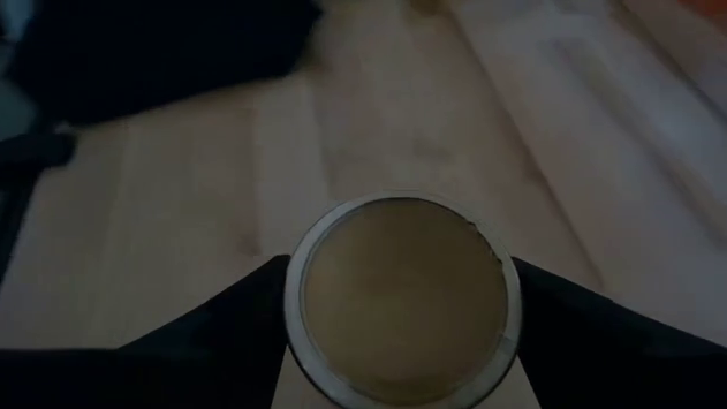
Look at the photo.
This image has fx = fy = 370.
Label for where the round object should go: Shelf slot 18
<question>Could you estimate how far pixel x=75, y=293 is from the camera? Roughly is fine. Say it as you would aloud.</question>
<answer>Twenty-one centimetres</answer>
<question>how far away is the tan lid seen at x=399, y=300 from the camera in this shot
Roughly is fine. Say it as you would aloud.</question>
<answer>Nine centimetres</answer>
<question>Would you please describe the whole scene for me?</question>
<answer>The view is dim and slightly blurred, looking over a pale wooden surface. A round, tan-topped object with a light grey rim sits between two dark gripper fingers at the bottom. A dark shape lies at the upper left, and a bit of orange-red shows in the top right corner.</answer>
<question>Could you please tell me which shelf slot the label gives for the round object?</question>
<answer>Slot 18</answer>
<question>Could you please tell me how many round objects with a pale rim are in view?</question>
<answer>Just one</answer>
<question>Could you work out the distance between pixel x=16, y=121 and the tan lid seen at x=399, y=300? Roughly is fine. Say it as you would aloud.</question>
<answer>Thirty-four centimetres</answer>
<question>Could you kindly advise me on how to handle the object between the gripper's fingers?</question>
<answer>Keep a steady, gentle grip on its opposite sides and hold it level in case it has contents.</answer>
